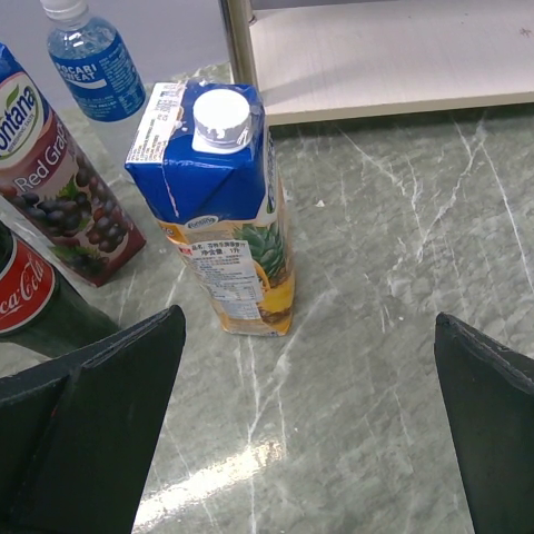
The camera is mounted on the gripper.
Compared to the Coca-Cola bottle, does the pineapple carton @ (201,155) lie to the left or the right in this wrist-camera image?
Right.
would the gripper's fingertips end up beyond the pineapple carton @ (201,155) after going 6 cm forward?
No.
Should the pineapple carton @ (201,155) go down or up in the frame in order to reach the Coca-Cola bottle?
Down.
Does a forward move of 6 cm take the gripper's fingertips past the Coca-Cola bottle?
No.
